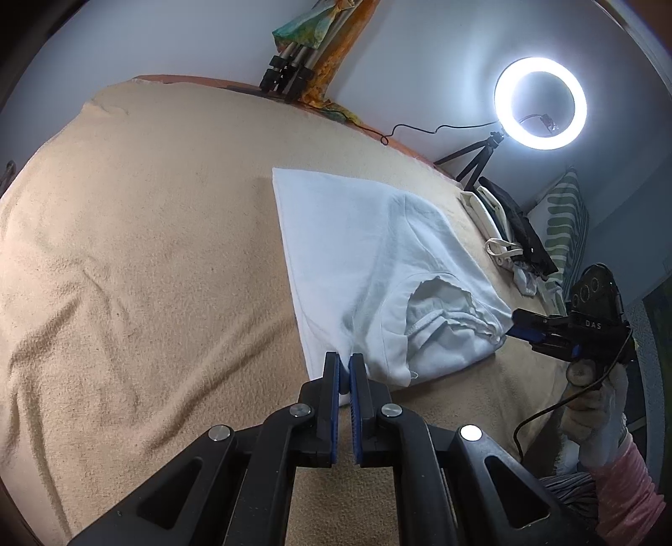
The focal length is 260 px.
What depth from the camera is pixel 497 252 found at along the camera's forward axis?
419 millimetres

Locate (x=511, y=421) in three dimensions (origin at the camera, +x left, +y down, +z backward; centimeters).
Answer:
(-20.4, 15.7, -22.5)

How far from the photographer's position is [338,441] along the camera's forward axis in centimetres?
13.5

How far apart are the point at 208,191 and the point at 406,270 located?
0.556 ft

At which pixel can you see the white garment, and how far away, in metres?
[370, 261], 0.187 metres

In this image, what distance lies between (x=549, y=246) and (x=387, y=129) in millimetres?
771

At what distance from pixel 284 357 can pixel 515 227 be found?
0.488m

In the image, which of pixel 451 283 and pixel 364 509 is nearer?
pixel 364 509

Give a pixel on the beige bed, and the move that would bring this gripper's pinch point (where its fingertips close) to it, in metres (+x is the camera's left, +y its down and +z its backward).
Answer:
[147,252], offset (0.119, -0.057, 0.003)

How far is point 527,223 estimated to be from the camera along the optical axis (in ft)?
1.630

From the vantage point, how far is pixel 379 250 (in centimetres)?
19.6

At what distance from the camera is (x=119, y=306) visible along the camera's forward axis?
0.104 meters

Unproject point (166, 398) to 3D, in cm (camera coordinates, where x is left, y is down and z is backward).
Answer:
(8.5, 5.4, -9.8)

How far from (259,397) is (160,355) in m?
0.058

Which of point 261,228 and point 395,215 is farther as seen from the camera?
point 395,215

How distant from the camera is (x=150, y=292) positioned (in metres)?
0.119

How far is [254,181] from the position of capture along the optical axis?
20.5 cm

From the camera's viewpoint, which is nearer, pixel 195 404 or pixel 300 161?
pixel 195 404

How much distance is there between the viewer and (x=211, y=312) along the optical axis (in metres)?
0.134
